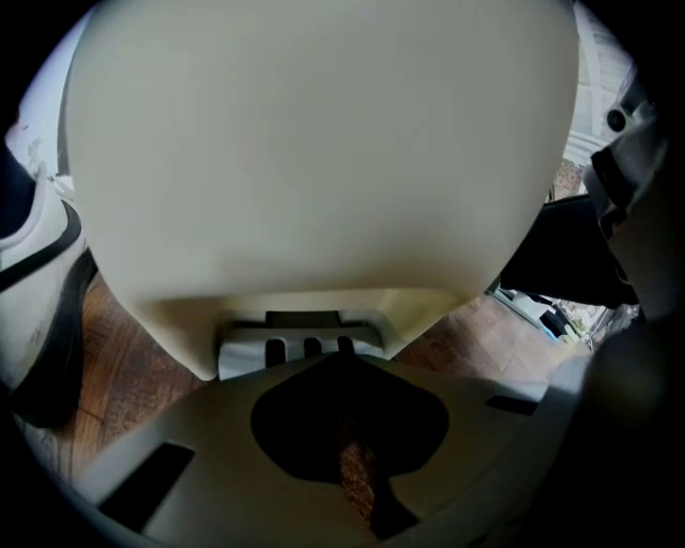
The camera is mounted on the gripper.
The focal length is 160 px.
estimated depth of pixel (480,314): 0.303 m
